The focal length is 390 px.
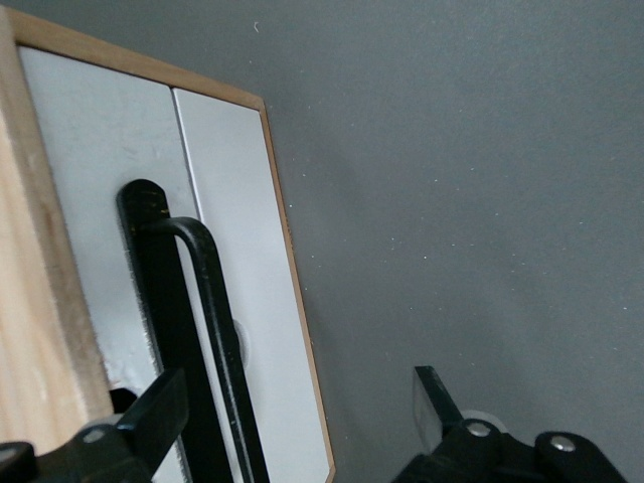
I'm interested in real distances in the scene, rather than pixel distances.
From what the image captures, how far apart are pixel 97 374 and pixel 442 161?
0.830ft

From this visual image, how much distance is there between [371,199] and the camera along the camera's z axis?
0.32m

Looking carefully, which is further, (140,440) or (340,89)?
(340,89)

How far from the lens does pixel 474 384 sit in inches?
12.39

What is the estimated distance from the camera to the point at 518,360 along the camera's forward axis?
0.30 metres

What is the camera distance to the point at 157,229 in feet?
0.61

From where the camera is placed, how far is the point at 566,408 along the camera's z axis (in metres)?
0.29

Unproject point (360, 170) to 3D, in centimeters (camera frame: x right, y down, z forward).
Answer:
(2.9, -6.0, 31.4)

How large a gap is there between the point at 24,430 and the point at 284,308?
18.4 cm

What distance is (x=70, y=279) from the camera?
152mm

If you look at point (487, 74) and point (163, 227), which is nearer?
point (163, 227)

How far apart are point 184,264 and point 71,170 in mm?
70

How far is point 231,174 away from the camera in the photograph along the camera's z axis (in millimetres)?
272

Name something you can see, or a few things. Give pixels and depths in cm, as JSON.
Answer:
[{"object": "black handle", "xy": [218, 333], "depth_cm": 18.3}, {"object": "drawer", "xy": [122, 192], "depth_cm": 17.8}]

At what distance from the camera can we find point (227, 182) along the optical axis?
265 mm

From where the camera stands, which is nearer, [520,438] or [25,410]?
[25,410]

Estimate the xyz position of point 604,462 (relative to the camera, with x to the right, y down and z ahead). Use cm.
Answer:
(6.6, 5.1, 9.2)

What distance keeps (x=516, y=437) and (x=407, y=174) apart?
0.23 metres
